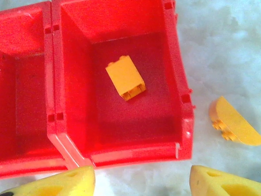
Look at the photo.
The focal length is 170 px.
Q1. What direction, left or right, puts the gripper in line with the orange half-round brick seen at (234, 125)?
(A) left
(B) right
A1. B

Q2. Quick one: lateral offset from the jaws to the tray seen at (185, 111)?
(A) 4 cm right
(B) 4 cm left
A2. A

Q3. How far away along the pointing direction is the tray seen at (185, 111) from the gripper fingertips?
(A) 10 cm
(B) 4 cm
(C) 6 cm
A3. C

